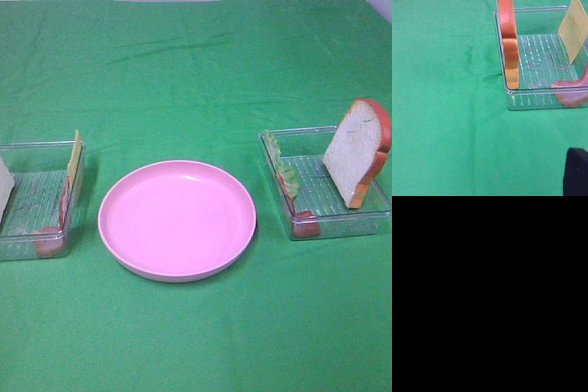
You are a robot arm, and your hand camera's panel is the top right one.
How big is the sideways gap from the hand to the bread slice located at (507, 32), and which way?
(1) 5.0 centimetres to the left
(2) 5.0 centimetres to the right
2
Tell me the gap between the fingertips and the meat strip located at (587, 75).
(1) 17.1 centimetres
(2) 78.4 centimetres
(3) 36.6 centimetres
3
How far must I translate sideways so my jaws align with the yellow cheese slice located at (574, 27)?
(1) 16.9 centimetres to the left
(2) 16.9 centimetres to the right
2
